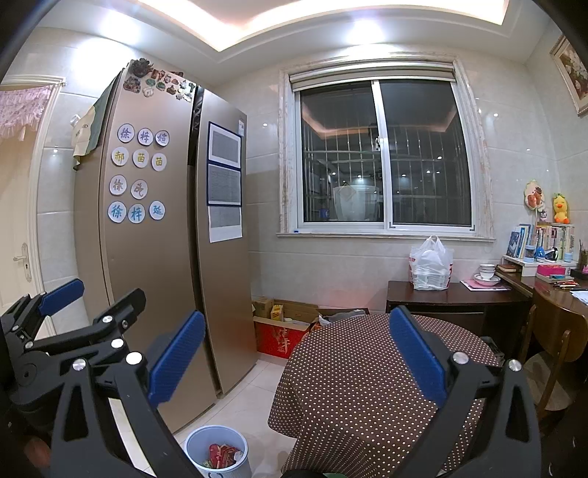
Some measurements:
Estimate the camera's range to the knotted white plastic bag at (431, 267). Measure in mm.
Approximately 1120 mm.
For this image, determine the depth of the surface at (239, 366). Measure in mm.
Approximately 1263 mm.
What's the z-distance of the dark wooden desk at (455, 294) from the camera, in mm?
Approximately 1021 mm.
Which has the lower depth value, the surface at (223, 152) or the surface at (135, 167)?
The surface at (135, 167).
What's the z-distance of the surface at (401, 91) from the camera, in mm?
Approximately 1306 mm.
